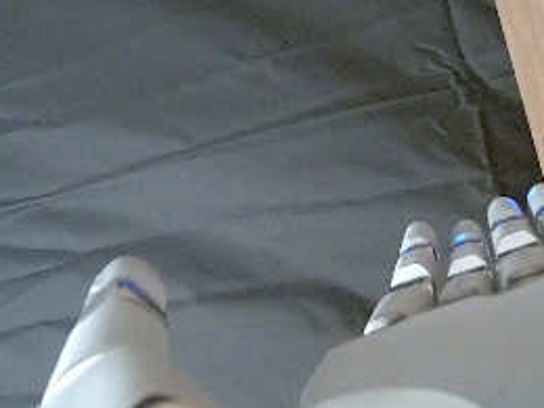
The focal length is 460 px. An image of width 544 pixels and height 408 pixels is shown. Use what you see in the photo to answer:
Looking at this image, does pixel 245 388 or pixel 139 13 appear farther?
pixel 139 13

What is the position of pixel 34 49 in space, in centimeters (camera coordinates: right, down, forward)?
(-32.1, -20.4, 75.2)

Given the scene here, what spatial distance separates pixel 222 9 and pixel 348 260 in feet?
1.14

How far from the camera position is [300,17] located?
601 millimetres

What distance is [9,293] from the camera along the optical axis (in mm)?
755

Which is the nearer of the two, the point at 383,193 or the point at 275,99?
the point at 383,193

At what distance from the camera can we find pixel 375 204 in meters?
0.55

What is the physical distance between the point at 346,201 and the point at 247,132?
0.15 metres

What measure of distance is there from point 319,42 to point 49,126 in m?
0.40

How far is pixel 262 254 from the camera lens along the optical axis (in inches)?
23.96

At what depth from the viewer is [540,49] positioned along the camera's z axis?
359 mm

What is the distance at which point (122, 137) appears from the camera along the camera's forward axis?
688 millimetres

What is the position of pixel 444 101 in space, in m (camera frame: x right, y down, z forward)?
(0.208, -0.114, 0.526)

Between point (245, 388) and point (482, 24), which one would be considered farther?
point (245, 388)

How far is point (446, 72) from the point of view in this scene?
52.9 centimetres

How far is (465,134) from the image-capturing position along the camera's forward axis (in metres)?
0.51

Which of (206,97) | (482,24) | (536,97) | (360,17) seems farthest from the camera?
(206,97)

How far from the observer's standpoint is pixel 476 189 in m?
0.50

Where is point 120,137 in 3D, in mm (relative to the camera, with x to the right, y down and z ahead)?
(-192, -84, 690)

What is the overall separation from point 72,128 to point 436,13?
51.2cm

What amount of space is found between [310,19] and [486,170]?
0.29 metres

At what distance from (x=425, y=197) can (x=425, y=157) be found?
0.04 m

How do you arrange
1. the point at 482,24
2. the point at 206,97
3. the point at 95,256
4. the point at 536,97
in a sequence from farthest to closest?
1. the point at 95,256
2. the point at 206,97
3. the point at 482,24
4. the point at 536,97
